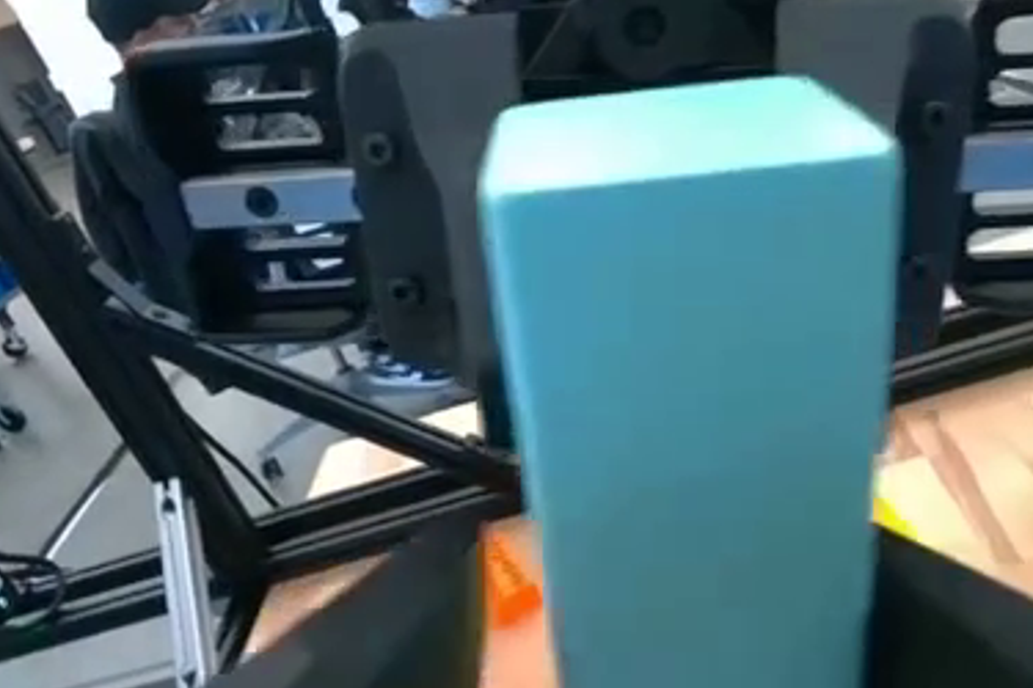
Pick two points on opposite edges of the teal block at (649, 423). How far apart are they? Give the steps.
Real size ≈ 3.0 cm
Endpoints: (520, 437), (884, 398)
Size in pixels = √((884 − 520)² + (437 − 398)²) = 366 px
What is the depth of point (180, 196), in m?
0.17
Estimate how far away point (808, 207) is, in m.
0.07
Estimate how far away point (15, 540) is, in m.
2.94
